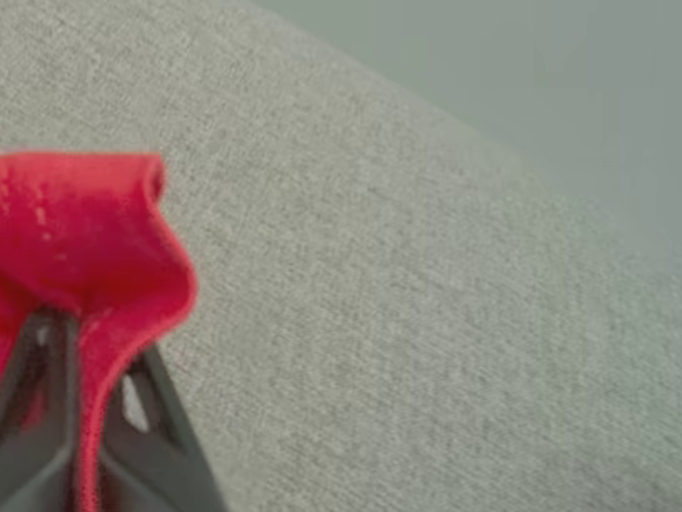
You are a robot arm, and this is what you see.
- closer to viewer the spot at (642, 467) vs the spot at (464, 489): The spot at (464, 489)
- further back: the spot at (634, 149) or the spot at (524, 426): The spot at (634, 149)
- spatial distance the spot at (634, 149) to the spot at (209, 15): 454mm
